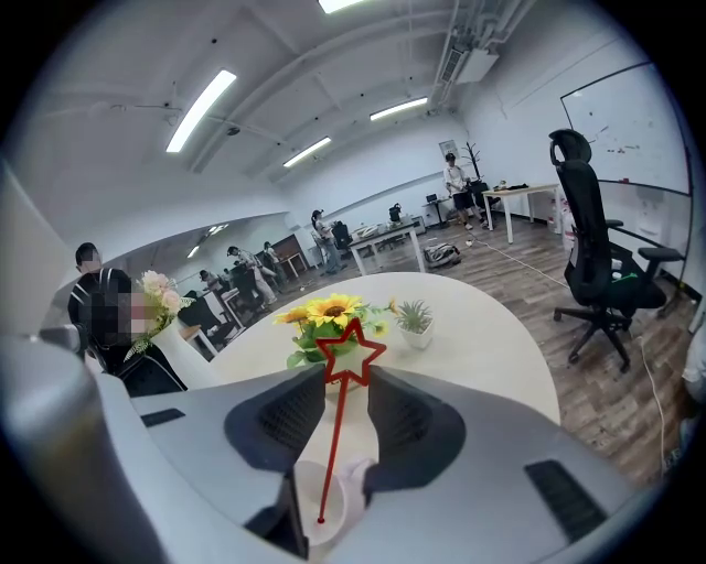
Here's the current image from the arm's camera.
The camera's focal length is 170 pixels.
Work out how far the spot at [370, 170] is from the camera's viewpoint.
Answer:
387.1 centimeters
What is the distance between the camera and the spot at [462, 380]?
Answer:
21.0 centimeters
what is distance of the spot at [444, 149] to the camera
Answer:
319.3 centimeters
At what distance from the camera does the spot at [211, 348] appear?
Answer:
134.8 centimeters
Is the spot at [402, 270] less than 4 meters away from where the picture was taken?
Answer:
Yes
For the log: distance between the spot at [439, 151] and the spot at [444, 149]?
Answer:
13.4 centimeters
